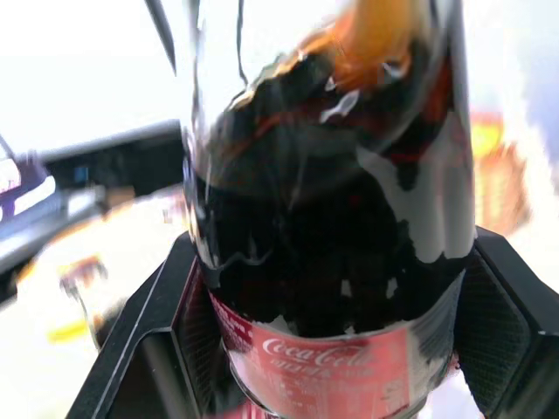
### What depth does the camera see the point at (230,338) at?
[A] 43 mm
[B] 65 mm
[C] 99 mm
B

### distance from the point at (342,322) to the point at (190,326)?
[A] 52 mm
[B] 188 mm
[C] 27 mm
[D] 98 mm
C

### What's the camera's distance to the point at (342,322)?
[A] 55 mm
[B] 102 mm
A

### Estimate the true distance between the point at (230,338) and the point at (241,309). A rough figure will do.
9 mm

